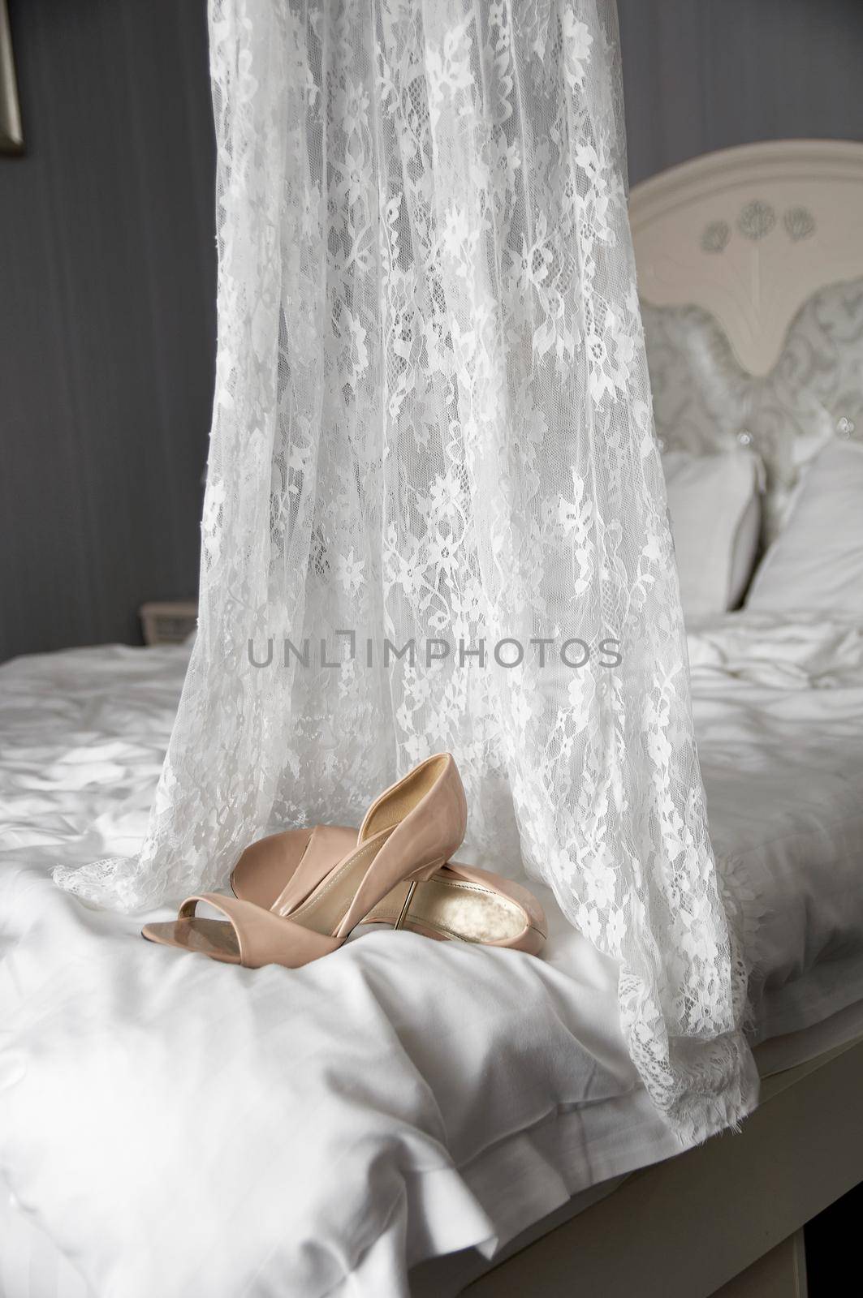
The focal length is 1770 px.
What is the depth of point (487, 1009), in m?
1.106
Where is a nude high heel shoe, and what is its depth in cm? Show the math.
Pixel: (337, 888)
Edges: (166, 945), (464, 802)
Size in the image = sqrt((464 - 166)^2 + (945 - 802)^2) = 331 px
True size ≈ 22.0 cm
Depth = focal length * true size / size in the image = 1770 * 22.0 / 331 = 117.6 cm
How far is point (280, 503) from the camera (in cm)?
122.8
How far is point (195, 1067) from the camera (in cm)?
105.9
